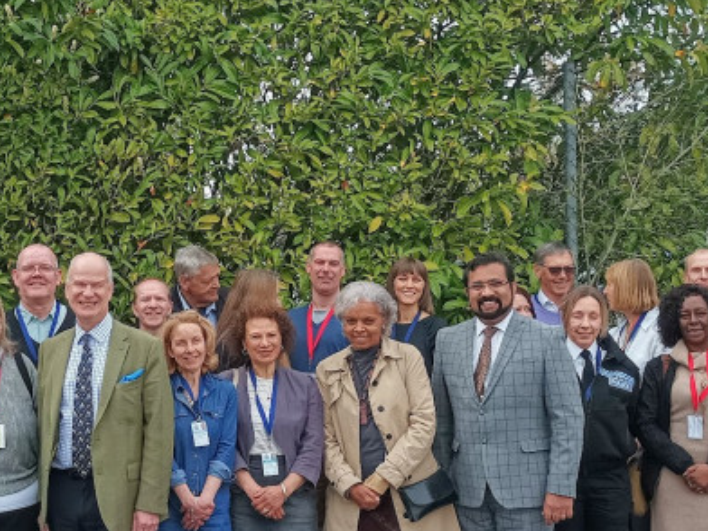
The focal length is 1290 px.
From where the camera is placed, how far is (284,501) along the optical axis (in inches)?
217

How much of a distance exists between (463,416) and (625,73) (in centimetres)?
245

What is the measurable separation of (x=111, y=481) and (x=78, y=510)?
0.22m

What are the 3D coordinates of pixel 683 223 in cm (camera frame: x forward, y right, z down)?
(749, 182, -24)

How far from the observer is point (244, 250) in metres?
6.46

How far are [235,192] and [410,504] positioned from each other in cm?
181

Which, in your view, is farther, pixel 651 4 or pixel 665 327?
pixel 651 4

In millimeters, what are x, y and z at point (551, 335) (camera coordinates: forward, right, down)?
(5713, 842, 299)

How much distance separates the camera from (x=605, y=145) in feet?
24.2

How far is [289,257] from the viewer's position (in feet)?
21.6

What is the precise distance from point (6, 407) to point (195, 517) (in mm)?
912

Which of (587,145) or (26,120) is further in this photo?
(587,145)

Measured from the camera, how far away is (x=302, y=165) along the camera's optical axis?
650 cm

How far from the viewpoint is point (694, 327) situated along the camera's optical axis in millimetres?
6044

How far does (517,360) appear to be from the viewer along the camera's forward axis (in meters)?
5.69

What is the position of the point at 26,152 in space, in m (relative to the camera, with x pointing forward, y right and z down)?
(6.14, -1.59, -0.55)

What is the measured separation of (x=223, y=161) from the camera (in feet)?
21.4

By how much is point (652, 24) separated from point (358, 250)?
2126 millimetres

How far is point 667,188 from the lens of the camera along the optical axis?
7.32m

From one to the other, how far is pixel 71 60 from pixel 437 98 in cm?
188
